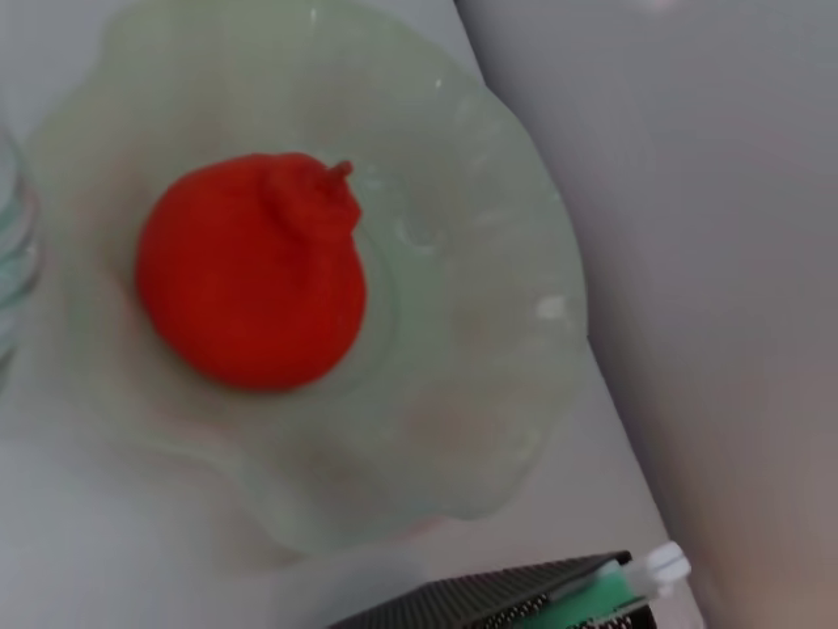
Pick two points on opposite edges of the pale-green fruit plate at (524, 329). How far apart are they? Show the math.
Actual span ≈ 22.8 cm
Edge pixels: (70, 96), (551, 429)
Span in pixels = √((551 − 70)² + (429 − 96)²) = 585 px
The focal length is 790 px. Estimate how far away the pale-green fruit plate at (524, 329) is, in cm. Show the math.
Distance = focal length × actual span / span in pixels = 790 × 22.8 / 585 = 30.8 cm
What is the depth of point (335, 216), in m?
0.265
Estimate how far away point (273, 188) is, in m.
0.263
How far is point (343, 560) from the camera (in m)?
0.299
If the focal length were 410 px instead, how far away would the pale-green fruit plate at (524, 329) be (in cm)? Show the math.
Distance = focal length × actual span / span in pixels = 410 × 22.8 / 585 = 16.0 cm
